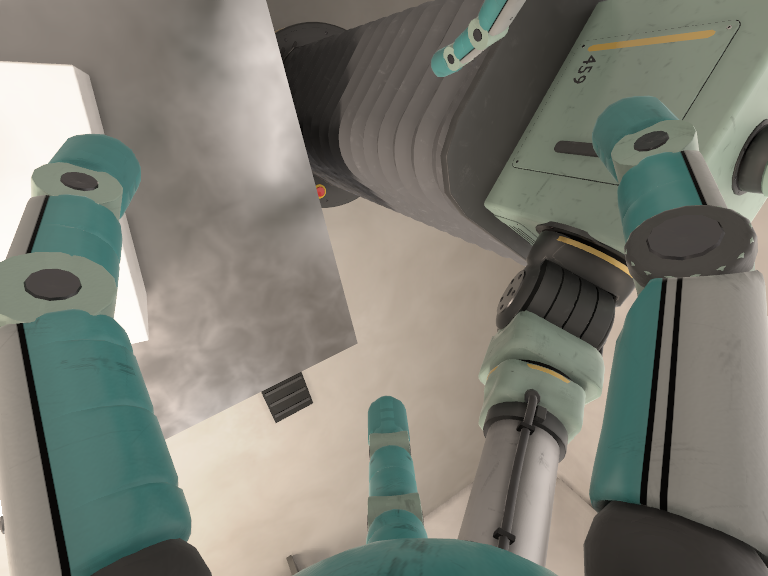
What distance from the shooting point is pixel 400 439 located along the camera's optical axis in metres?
0.160

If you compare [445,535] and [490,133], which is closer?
[490,133]

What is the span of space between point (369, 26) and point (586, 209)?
1.902 ft

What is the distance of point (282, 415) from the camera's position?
1.907 m

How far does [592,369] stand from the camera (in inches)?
13.93

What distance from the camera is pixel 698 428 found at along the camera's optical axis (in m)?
0.048

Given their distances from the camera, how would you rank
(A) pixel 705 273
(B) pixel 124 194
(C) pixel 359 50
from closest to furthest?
(A) pixel 705 273 → (B) pixel 124 194 → (C) pixel 359 50

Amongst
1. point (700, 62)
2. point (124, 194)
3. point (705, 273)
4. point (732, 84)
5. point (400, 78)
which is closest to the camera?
point (705, 273)

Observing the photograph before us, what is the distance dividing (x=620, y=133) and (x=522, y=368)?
0.283 m

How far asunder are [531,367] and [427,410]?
7.358ft

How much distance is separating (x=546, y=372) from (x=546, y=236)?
0.155 meters

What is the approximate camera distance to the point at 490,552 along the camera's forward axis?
0.105ft

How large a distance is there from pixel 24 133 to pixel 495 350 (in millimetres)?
472

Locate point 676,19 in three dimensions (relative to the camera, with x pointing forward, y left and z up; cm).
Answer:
(38.5, -28.7, 26.4)

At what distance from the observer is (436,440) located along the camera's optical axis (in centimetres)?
264.5

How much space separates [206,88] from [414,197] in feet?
1.060

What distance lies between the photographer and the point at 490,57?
1.388 feet

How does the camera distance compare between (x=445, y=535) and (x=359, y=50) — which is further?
(x=445, y=535)

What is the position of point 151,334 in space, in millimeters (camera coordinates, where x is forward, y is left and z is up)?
(590, 350, -70)

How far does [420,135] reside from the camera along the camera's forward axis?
489 mm

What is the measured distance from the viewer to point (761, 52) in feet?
1.053

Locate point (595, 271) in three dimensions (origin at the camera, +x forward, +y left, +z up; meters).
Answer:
(0.407, -0.220, 0.017)

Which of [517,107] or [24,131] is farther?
[517,107]
